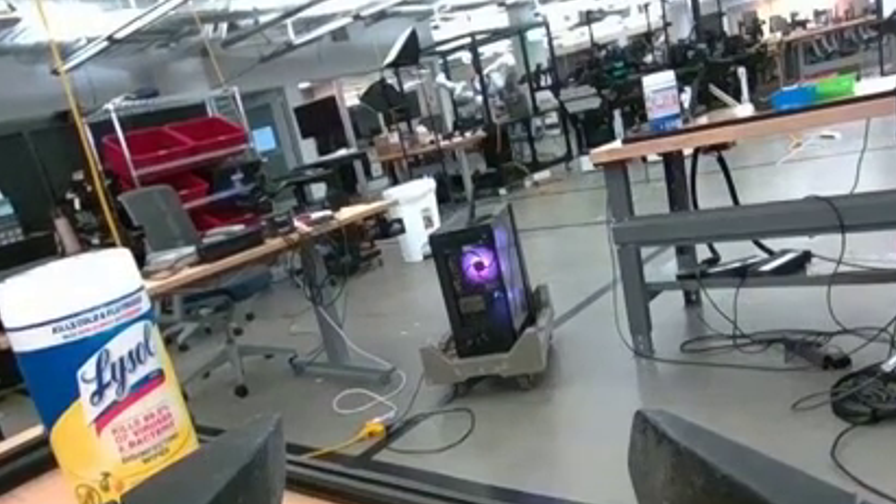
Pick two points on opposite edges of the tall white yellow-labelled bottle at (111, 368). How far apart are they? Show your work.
Real size ≈ 9.9 cm
Opposite edges: (34, 399), (164, 348)
Size in pixels = √((164 − 34)² + (399 − 348)²) = 140 px
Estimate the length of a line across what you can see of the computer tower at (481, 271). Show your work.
Real size ≈ 47.8 cm
Opposite edges: (471, 224), (499, 352)
Size in pixels = √((499 − 471)² + (352 − 224)²) = 131 px
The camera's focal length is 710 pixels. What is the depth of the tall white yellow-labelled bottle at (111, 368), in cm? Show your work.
Depth = focal length × real size ÷ size in pixels = 710 × 9.9 ÷ 140 = 50.2 cm
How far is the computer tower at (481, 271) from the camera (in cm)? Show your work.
Depth = focal length × real size ÷ size in pixels = 710 × 47.8 ÷ 131 = 259.1 cm
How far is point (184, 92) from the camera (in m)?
4.831
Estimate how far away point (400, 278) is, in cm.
464.6
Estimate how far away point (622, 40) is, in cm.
465.0
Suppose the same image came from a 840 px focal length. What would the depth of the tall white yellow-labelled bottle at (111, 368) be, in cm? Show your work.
Depth = focal length × real size ÷ size in pixels = 840 × 9.9 ÷ 140 = 59.4 cm
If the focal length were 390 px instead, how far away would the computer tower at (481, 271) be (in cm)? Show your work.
Depth = focal length × real size ÷ size in pixels = 390 × 47.8 ÷ 131 = 142.3 cm
